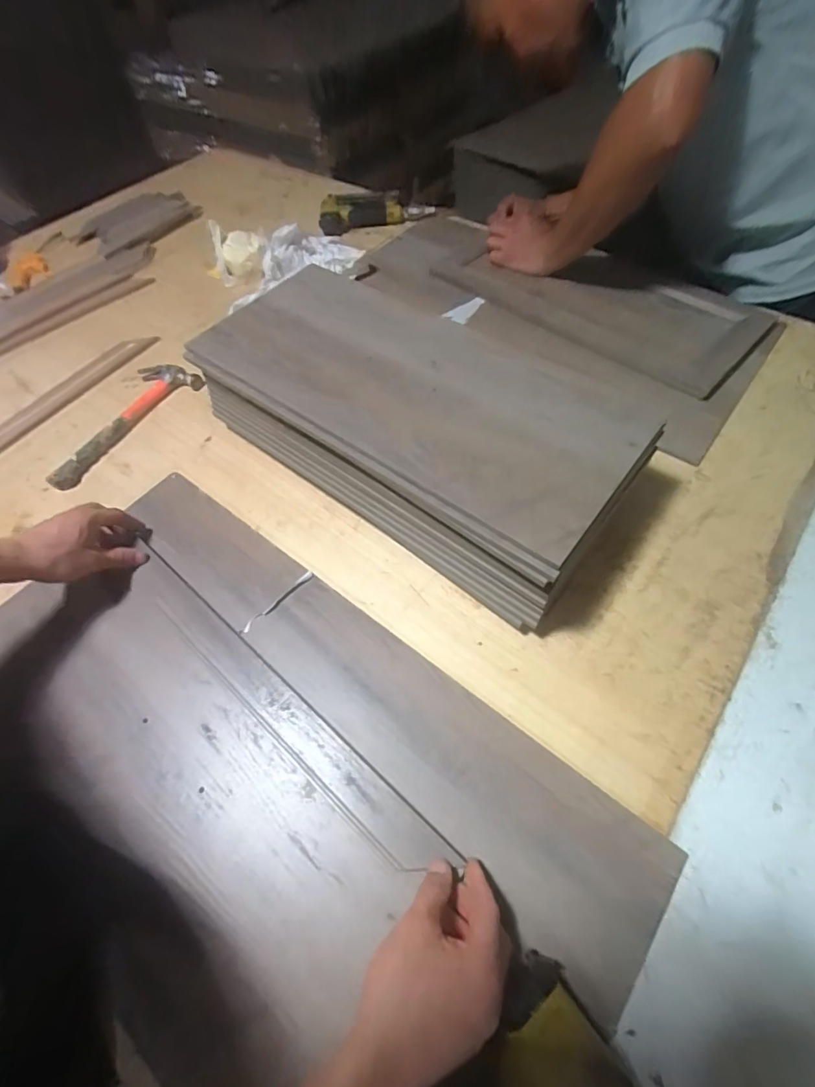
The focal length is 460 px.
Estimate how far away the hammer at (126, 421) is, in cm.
69.6
